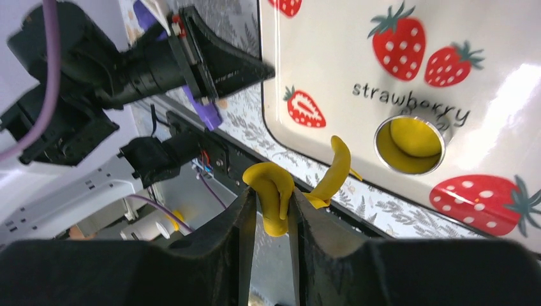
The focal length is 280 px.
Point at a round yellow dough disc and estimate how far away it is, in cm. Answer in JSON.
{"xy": [414, 136], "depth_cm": 26.7}
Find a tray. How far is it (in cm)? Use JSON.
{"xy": [432, 66], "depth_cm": 23.4}
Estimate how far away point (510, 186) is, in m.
0.236
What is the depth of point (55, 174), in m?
0.314
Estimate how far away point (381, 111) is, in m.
0.283
